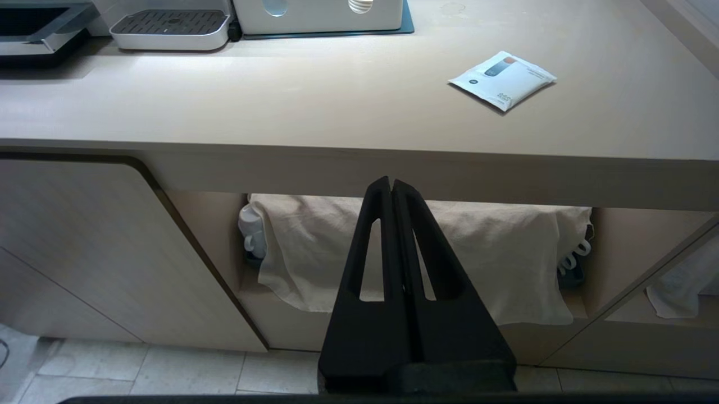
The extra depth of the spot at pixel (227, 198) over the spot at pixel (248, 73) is 19.3cm.
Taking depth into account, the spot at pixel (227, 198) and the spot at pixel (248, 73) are 28.7cm apart.
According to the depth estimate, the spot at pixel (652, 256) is 62.0cm from the camera.
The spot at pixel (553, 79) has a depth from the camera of 51.3cm.
